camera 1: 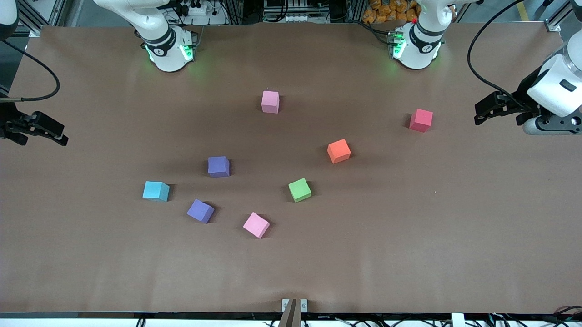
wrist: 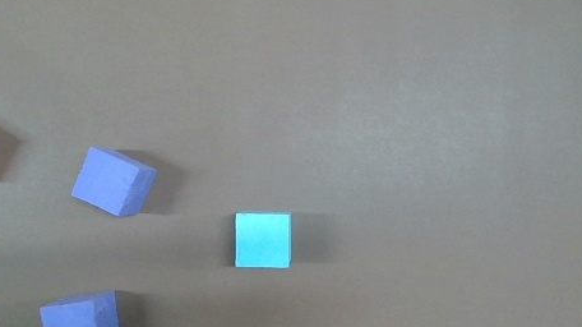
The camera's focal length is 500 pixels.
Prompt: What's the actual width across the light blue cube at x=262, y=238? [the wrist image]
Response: Approx. 0.063 m

